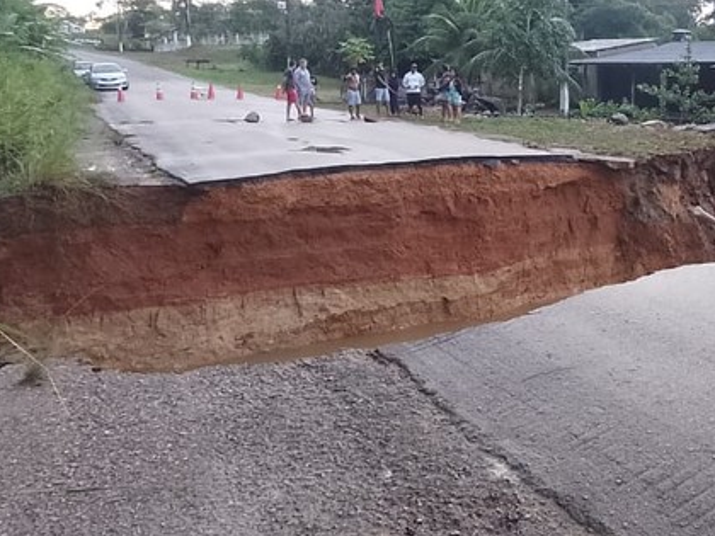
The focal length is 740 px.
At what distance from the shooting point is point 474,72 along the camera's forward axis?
2185 cm

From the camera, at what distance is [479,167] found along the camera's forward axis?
8719mm

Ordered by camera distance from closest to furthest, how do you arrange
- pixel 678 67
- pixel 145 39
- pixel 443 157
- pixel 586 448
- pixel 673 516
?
pixel 673 516
pixel 586 448
pixel 443 157
pixel 678 67
pixel 145 39

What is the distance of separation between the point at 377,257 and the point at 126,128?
6.46 m

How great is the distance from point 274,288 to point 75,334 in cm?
172

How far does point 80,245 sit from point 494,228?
4.13 meters

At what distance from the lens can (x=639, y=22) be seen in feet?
133

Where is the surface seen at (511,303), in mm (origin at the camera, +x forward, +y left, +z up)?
(8546, -1810, -410)

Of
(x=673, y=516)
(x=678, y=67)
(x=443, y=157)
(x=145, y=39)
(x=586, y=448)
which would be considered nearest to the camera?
(x=673, y=516)

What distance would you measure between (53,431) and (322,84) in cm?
3057

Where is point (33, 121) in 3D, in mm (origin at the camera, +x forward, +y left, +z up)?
(8156, 3027, 1489)

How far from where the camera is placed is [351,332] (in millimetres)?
8182

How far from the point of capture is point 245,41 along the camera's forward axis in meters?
63.2

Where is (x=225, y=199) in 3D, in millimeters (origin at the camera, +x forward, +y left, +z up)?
(7862, 1215, 712)

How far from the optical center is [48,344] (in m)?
7.25

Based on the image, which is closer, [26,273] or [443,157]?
[26,273]

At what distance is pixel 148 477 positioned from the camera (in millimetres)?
3252

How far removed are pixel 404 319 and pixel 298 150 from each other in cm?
296

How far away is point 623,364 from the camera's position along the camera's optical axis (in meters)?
3.88

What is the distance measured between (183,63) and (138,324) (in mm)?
49670

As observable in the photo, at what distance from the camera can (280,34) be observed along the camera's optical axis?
41642 mm

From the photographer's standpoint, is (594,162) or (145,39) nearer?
(594,162)

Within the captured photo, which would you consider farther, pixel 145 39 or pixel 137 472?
pixel 145 39
